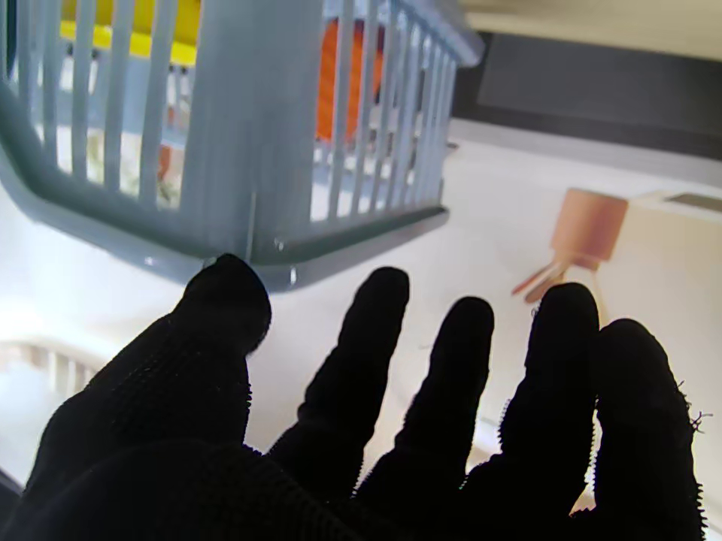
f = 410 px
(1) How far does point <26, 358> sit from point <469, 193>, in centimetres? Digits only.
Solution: 108.6
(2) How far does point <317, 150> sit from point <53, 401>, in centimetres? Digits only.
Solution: 113.7
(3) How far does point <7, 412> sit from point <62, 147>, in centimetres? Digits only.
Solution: 122.2
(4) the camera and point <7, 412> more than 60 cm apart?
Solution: yes
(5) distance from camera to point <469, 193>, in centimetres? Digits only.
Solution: 54.6
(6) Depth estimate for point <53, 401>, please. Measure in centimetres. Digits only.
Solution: 99.7
